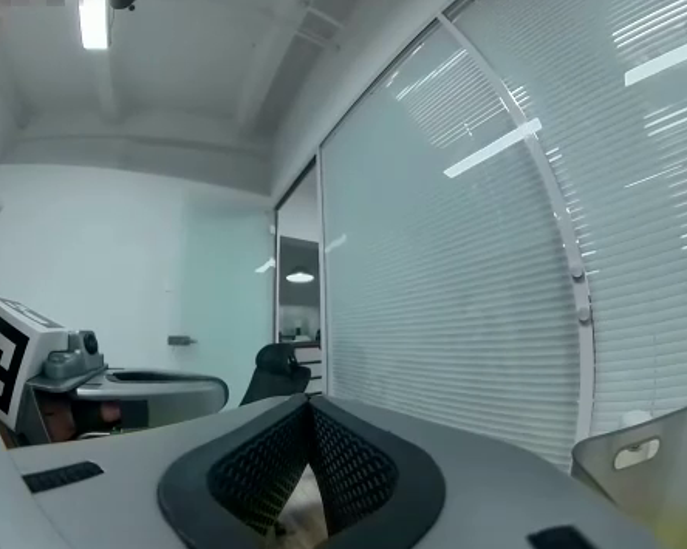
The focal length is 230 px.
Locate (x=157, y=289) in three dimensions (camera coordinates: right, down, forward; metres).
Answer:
(-1.446, 0.118, 1.479)

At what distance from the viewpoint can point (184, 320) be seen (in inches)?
61.16

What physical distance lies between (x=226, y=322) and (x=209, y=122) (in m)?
2.145

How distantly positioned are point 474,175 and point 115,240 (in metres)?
2.328

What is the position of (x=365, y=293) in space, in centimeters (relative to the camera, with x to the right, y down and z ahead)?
(10.0, 8.2, 103.3)

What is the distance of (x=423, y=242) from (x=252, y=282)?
1552mm

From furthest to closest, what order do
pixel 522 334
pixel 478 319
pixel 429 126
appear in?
pixel 429 126 → pixel 478 319 → pixel 522 334

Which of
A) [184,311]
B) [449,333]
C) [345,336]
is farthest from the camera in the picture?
[184,311]

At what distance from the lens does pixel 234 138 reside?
2.156m

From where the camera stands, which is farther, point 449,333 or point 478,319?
point 449,333

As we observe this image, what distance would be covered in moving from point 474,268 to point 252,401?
1202 mm

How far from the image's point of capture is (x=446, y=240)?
74.1 cm

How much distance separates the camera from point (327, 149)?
1.415 meters

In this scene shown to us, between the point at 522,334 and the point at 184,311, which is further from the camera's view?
the point at 184,311

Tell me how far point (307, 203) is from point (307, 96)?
96.2 centimetres

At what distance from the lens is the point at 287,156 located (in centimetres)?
197.6

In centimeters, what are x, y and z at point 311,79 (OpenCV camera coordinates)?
(-22.7, -172.5, 171.0)

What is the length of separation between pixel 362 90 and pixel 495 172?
94.5 cm

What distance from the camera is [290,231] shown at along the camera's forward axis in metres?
2.148

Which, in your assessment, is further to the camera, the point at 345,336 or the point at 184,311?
the point at 184,311

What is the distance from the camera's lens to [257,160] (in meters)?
2.242

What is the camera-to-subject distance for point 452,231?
2.385 ft

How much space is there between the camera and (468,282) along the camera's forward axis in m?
0.671
